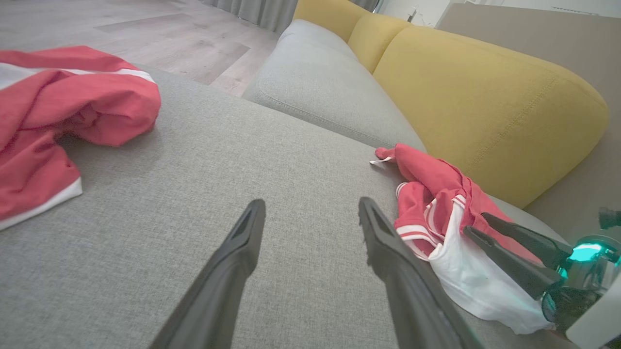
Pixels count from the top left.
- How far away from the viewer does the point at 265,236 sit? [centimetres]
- Approximately 20.2cm
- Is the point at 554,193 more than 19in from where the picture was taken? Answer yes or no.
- Yes
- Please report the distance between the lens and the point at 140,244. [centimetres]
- Approximately 16.2cm
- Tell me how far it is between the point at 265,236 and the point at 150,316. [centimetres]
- Approximately 9.3cm
